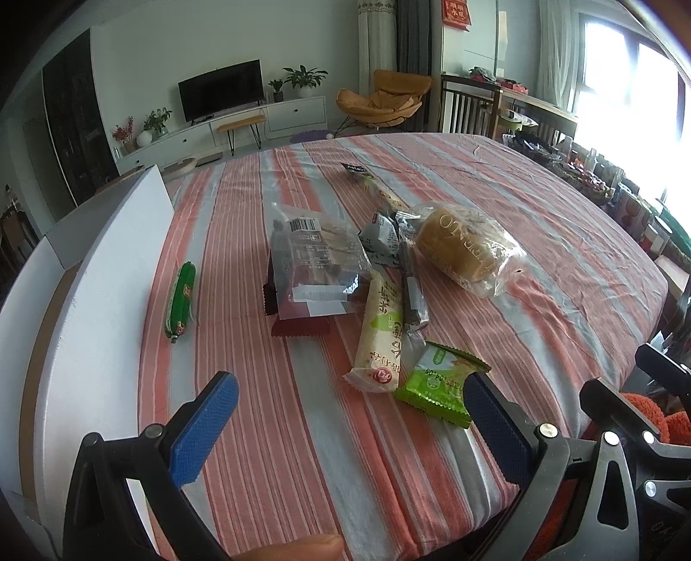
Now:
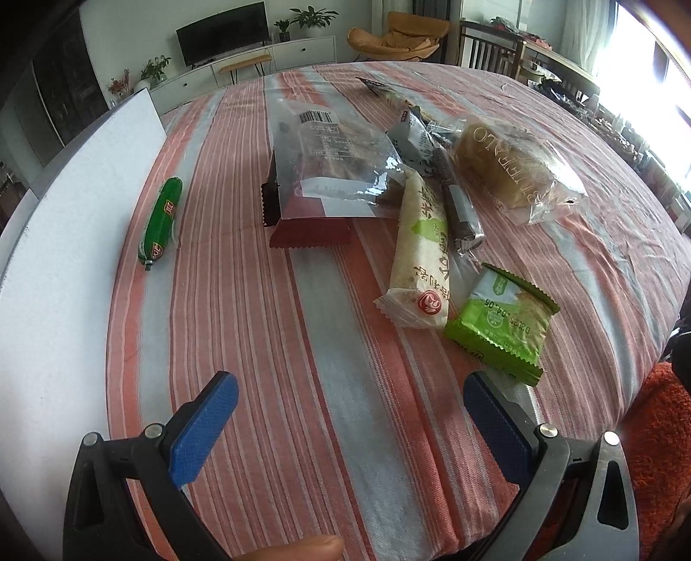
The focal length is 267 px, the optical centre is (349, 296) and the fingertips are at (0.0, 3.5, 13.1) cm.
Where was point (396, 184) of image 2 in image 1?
[365, 282]
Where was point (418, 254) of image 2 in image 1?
[374, 342]
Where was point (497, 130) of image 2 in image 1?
[459, 216]
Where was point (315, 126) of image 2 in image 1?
[301, 235]
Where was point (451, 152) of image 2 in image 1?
[415, 242]
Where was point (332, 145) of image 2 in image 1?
[315, 254]
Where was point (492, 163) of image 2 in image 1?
[456, 246]
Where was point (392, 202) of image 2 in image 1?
[362, 297]
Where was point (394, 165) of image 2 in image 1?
[363, 266]
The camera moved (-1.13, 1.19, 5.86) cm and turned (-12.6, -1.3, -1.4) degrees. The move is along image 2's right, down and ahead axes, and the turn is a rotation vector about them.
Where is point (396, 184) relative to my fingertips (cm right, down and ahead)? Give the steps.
In image 1: (365, 282)
Lens distortion: too large to triangulate
Estimated depth ≈ 15.4 cm
Right of the camera ≈ 3.0 cm
Down from the camera ≈ -7.0 cm
From the fingertips = (right, down, depth) - fingertips = (3.0, -7.0, 15.4) - (0.0, 3.5, 13.1) = (3.0, -10.5, 2.3) cm
Would the fingertips close on that exact spot? no
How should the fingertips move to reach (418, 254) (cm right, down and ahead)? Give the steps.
In image 1: (374, 342)
Lens distortion: small
With the camera's turn undone = (374, 342) rotated by (12.6, 1.3, 1.4) degrees = (379, 284)
Shift in x = 379 - 418 = -39 px
Pixels from centre = 379 - 349 = 30 px
Depth = (focal length * move right - pixels from centre * move ahead) / shift = (267 * (-1.13) - 30 * 5.86) / (-39) = (-301.71 - 175.8) / (-39) = -477.51 / (-39) = 12.2 cm
Right of the camera = (x - centre x) * depth / focal length = (418 - 349) * 12.2 / 267 = 3.2 cm
Down from the camera = (y - centre y) * depth / focal length = (254 - 296) * 12.2 / 267 = -1.9 cm
From the fingertips = (right, down, depth) - fingertips = (3.2, -1.9, 12.2) - (0.0, 3.5, 13.1) = (3.2, -5.4, -0.9) cm
Would the fingertips close on that exact spot? no
